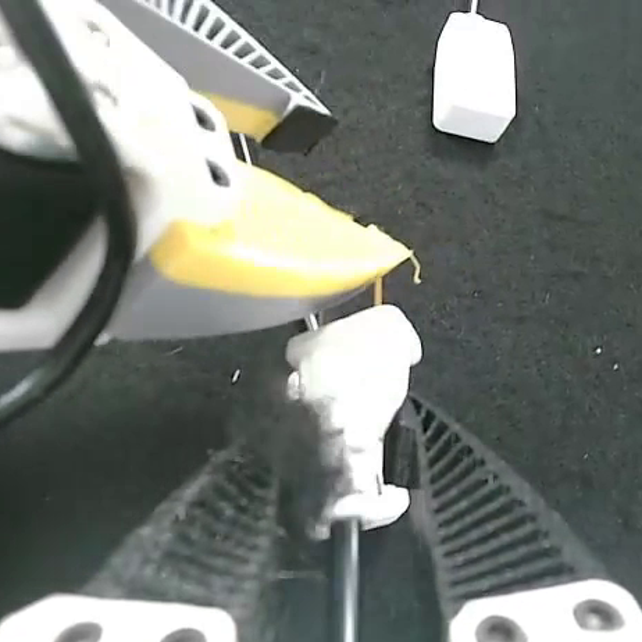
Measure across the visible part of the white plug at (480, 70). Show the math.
True size ≈ 3.2 cm
Opposite edges: (434, 69), (514, 72)
Size in the image = √((514 − 434)² + (72 − 69)²) = 80 px
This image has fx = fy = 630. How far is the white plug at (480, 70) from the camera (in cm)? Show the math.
Distance = focal length × true size / size in the image = 630 × 3.2 / 80 = 25.2 cm
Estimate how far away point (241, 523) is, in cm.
9.1
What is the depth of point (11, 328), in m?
0.09
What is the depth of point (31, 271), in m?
0.08
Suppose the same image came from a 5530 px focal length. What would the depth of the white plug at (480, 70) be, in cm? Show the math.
Distance = focal length × true size / size in the image = 5530 × 3.2 / 80 = 221.2 cm
